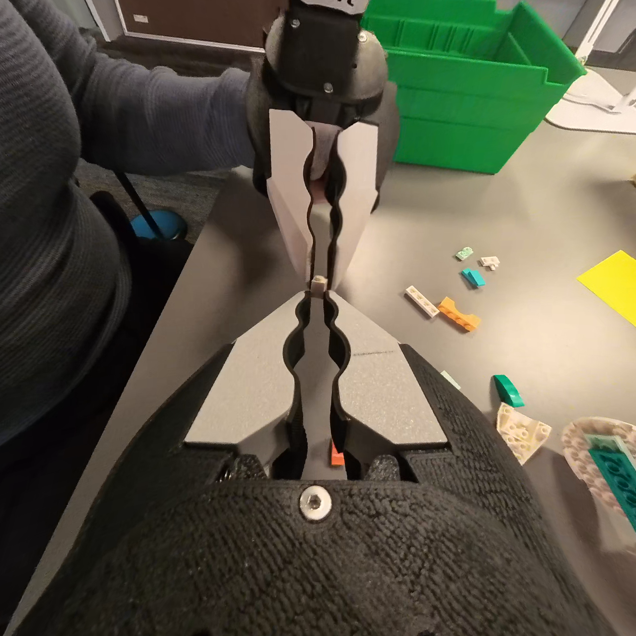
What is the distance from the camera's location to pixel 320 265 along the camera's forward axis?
0.247 metres

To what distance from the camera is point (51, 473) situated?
9.11 inches

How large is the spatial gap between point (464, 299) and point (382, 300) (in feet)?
0.240

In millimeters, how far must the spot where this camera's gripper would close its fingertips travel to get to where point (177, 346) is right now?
120

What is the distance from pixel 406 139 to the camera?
0.979 feet

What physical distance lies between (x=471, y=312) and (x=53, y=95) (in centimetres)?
34.6

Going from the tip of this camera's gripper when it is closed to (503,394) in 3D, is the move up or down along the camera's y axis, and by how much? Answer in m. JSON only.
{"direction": "down", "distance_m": 0.069}

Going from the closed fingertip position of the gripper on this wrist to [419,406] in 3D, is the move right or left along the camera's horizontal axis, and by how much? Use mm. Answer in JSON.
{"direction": "right", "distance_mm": 28}

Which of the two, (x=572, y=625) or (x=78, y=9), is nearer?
(x=572, y=625)

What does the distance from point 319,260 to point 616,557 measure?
0.273 meters

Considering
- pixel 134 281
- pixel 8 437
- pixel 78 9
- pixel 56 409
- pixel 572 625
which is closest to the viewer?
pixel 572 625

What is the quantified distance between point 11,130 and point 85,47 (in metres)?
0.168

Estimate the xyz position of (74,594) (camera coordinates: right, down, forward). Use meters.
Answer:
(-0.039, 0.044, 0.042)

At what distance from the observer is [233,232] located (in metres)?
0.258

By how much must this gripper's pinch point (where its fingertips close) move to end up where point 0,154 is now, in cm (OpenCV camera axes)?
(-18.3, -8.1, 0.1)

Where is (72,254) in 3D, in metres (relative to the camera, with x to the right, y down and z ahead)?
(-0.203, -0.053, 0.221)

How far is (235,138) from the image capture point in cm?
23.7

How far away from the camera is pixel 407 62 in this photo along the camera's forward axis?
236 millimetres

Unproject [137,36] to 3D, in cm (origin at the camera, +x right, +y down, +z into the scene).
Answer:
(-142.9, -223.6, 211.8)

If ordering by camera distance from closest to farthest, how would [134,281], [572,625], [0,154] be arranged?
[572,625] → [0,154] → [134,281]

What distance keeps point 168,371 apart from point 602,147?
1.963 feet

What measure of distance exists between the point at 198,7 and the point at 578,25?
2.646 metres

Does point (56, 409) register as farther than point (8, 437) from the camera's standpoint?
Yes

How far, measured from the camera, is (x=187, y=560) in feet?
0.142

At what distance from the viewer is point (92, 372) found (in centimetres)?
25.6

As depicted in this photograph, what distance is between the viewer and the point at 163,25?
2037mm

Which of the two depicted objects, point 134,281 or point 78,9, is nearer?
point 134,281
